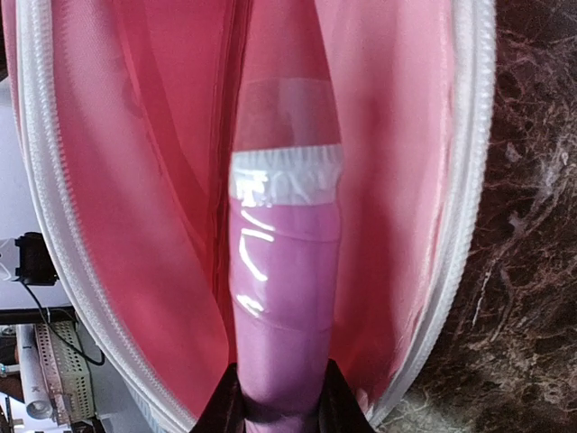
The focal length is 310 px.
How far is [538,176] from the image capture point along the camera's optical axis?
0.076 meters

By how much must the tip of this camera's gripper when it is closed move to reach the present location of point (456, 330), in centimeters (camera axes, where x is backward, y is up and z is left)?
(-0.1, 1.1, -6.4)

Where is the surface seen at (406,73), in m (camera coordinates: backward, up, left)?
(-0.082, 0.044, -0.039)

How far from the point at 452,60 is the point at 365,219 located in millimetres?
55

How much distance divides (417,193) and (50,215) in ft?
0.328

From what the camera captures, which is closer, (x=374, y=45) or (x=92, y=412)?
(x=374, y=45)

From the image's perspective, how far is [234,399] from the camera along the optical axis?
6.5 cm

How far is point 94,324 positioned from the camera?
73mm

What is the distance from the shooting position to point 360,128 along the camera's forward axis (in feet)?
0.315

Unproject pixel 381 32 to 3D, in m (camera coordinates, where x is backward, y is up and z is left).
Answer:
(-0.086, 0.061, -0.034)

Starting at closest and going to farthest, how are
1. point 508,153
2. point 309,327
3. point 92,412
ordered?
point 309,327
point 508,153
point 92,412

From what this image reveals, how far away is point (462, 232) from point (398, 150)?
31 mm

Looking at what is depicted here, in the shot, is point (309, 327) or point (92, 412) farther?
point (92, 412)

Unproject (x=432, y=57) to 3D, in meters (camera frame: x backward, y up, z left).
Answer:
(-0.074, 0.046, -0.044)

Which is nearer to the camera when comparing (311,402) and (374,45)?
(311,402)

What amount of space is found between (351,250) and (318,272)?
38 mm

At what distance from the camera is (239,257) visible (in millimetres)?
64

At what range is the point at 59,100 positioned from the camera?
6.3 centimetres

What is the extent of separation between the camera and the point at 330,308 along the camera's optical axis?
66mm

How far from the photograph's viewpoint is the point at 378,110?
0.091 m

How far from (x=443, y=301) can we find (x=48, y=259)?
0.544 m

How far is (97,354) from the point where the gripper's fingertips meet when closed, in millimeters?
581

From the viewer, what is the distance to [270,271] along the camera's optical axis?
61 millimetres

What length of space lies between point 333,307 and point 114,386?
21.23 inches

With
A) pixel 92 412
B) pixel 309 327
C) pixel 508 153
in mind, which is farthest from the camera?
pixel 92 412

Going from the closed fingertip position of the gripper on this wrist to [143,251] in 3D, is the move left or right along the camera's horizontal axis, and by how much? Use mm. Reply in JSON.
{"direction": "left", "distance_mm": 42}

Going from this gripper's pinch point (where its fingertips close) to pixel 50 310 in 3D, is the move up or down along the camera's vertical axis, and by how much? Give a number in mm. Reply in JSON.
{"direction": "down", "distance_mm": 191}
